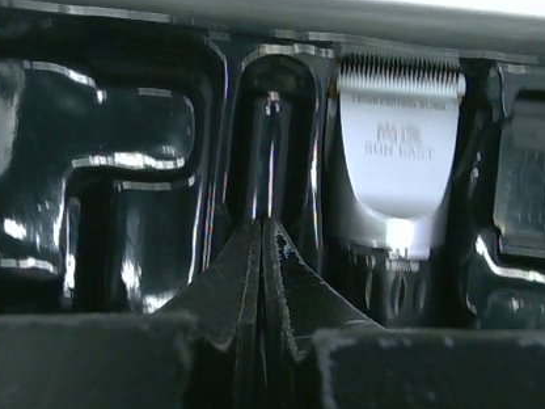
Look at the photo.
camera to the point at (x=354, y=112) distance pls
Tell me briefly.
In camera coordinates, the point at (x=354, y=112) has a depth of 15.9 centimetres.
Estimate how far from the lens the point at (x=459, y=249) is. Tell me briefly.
The z-distance from the camera to the point at (x=459, y=249) is 16.0 centimetres.
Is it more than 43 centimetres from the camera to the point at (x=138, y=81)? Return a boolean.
False
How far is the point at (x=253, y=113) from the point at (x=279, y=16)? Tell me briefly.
Going straight from the point at (x=253, y=113) to the point at (x=279, y=16) covers 2.9 centimetres.
